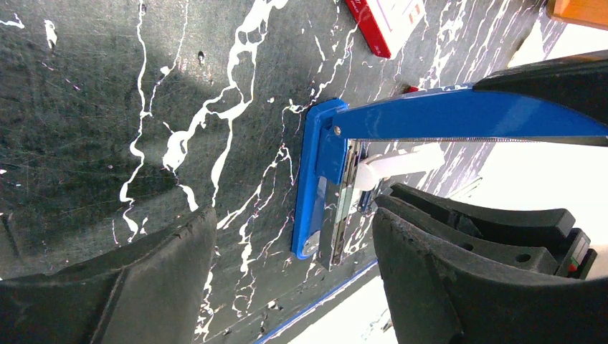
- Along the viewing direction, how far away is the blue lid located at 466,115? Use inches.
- 5.1 in
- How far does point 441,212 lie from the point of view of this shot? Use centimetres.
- 23.9 cm
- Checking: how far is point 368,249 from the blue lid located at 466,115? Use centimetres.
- 34.0 cm
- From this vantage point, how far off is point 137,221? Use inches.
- 6.0 in
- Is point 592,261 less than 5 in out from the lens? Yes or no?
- No
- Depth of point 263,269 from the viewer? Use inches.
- 10.3 in
